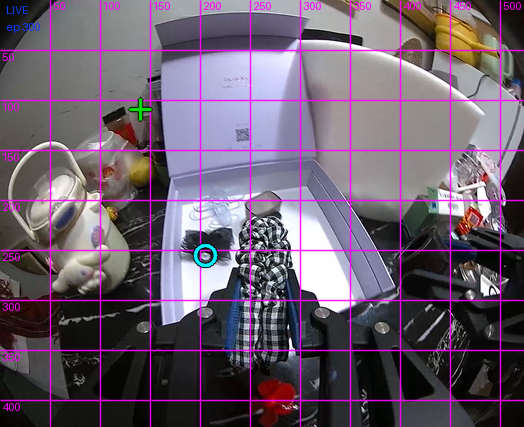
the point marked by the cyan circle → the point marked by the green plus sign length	393 millimetres.
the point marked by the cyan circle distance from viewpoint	226 millimetres.
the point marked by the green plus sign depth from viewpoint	352 millimetres.
